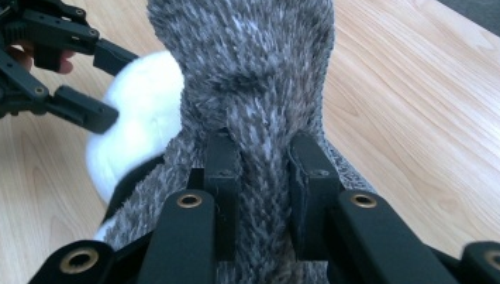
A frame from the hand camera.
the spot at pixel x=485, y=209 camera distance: 10.0 inches
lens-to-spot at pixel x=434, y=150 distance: 11.0 inches
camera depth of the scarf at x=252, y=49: 3.5 inches
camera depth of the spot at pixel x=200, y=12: 3.5 inches
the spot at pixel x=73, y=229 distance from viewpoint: 10.2 inches
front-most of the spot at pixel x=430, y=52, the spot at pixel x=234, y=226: the spot at pixel x=234, y=226
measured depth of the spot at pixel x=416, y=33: 13.6 inches
